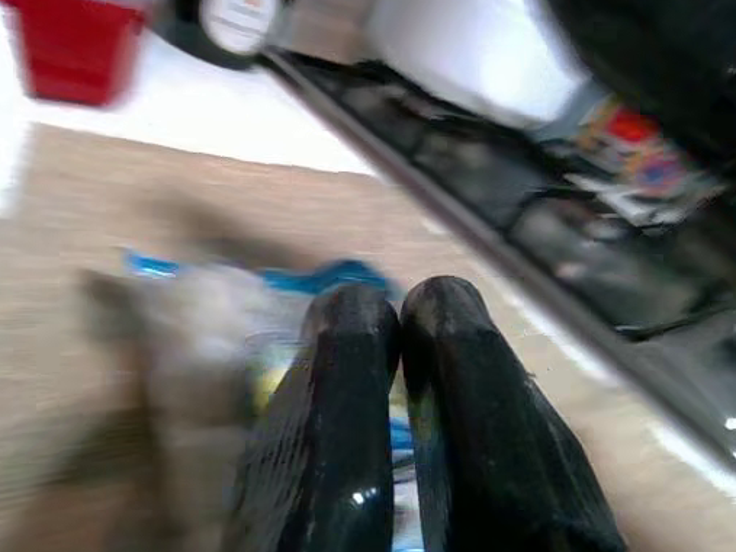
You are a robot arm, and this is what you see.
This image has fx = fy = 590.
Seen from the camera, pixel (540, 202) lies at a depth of 441 mm.
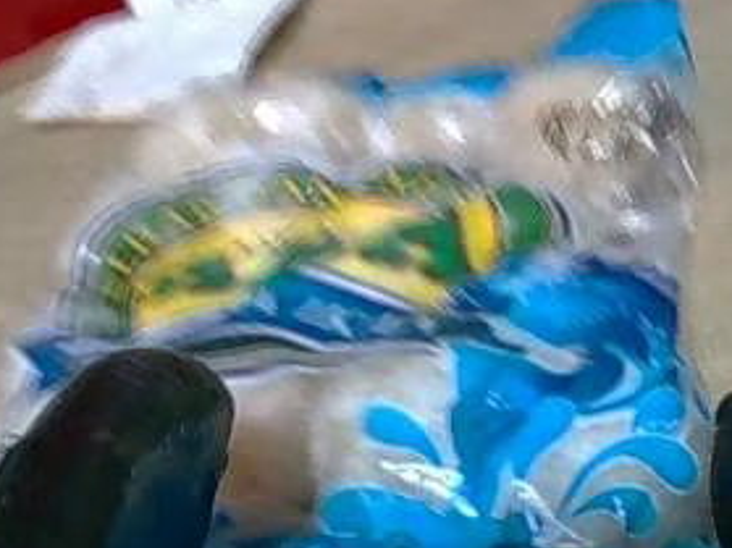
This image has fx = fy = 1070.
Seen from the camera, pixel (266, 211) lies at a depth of 155 mm.
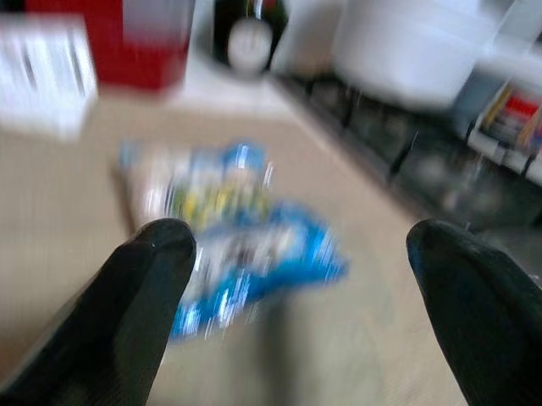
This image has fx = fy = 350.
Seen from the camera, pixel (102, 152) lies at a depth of 243 mm.
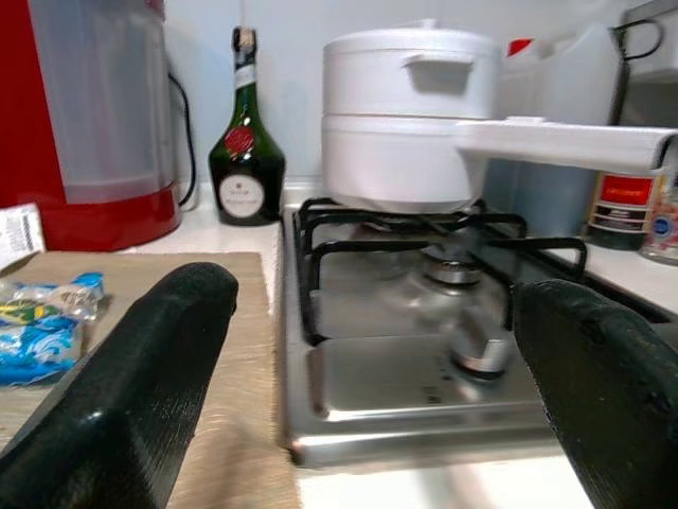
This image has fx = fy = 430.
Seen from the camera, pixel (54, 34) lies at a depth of 384 mm.
